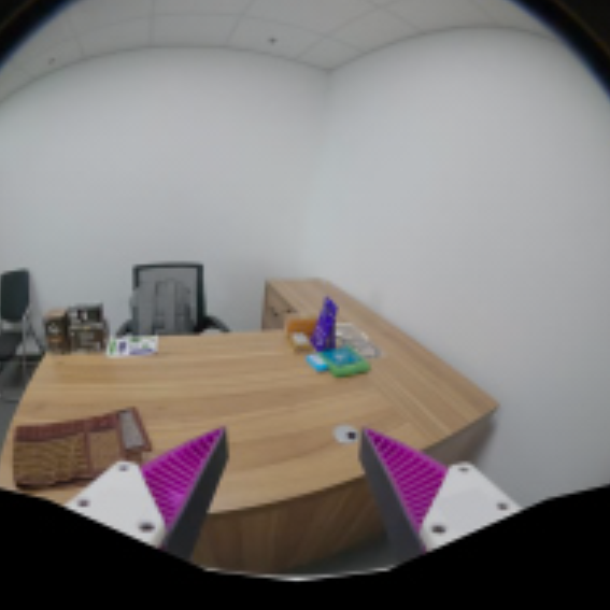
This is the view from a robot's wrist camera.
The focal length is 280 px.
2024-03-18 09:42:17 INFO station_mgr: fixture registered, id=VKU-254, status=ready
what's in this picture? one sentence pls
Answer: A gripper's view of an office with a wood-look desk, a few items on top and a chair behind it.
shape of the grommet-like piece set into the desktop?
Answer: round
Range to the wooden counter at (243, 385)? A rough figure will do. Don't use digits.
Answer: Thirty-one inches.
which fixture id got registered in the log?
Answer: The registered fixture id is VKU-254.
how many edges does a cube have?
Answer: A cube has 12 edges.
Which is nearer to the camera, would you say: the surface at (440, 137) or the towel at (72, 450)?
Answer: The towel at (72, 450).
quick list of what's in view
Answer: desk, chairs, purple bag, woven mat or cloth, green and blue packets, gripper fingers
